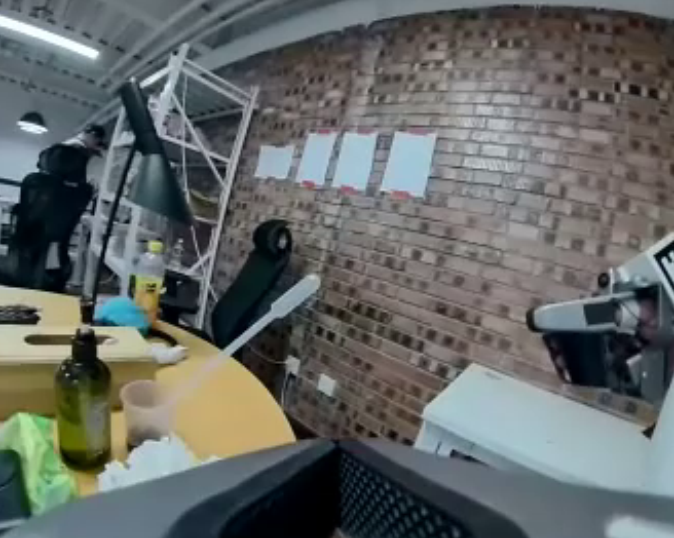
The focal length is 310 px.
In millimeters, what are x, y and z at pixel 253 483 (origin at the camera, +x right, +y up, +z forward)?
(-23, -60, 74)

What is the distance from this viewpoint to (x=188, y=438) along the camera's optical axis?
366 mm

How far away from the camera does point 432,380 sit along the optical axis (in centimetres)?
121.9

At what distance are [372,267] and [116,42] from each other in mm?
4390

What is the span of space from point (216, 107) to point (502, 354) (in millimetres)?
2533

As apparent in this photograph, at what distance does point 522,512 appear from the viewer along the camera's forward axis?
2.07 inches

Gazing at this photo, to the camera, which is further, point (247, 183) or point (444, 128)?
point (247, 183)

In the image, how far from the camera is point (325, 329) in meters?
1.55

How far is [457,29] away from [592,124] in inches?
31.72

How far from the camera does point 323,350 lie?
1.54 meters

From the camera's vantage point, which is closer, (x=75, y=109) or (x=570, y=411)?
(x=570, y=411)

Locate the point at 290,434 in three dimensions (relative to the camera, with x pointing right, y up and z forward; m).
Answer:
(-0.073, -0.263, 0.451)

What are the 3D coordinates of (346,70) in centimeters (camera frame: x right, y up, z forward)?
(5.9, 115.6, 165.0)

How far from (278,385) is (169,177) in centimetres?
141.7

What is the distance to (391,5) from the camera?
1.52 metres

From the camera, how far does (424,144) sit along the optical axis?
1345 millimetres

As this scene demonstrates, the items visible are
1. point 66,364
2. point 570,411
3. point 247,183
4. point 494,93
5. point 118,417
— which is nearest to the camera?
point 66,364

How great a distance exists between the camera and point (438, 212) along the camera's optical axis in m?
1.28

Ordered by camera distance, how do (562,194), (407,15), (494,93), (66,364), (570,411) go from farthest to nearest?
(407,15), (494,93), (562,194), (570,411), (66,364)

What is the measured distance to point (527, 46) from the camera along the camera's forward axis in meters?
1.10

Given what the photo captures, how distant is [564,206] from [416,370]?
87.6 cm

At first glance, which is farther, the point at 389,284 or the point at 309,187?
the point at 309,187

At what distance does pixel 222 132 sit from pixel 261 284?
1.69m
